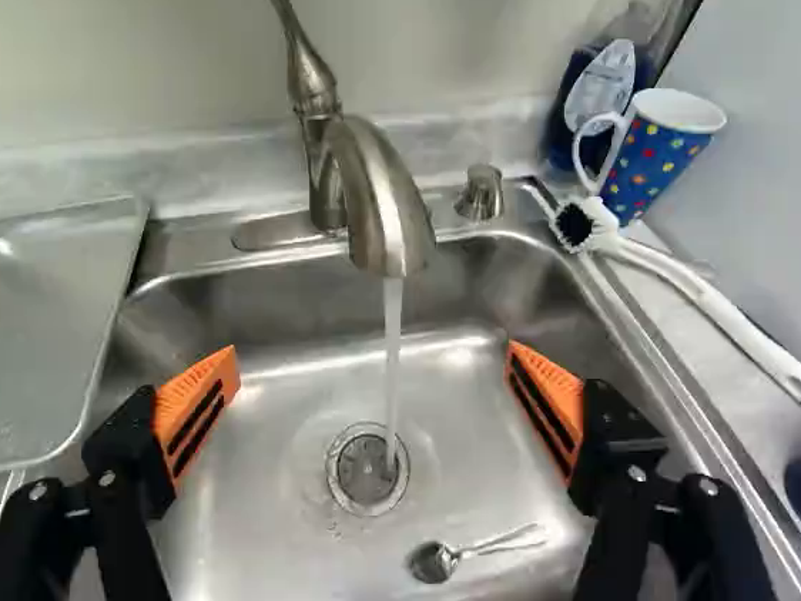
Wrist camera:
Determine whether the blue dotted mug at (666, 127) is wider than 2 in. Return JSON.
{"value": true}
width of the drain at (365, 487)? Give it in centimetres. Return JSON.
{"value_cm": 11.1}
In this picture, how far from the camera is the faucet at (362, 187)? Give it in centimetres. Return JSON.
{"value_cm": 18.9}
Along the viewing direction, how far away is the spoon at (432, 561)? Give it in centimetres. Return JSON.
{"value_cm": 40.1}
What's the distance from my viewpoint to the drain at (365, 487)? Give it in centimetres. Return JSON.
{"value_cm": 45.2}
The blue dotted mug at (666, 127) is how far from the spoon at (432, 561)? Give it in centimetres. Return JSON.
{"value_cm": 53.9}
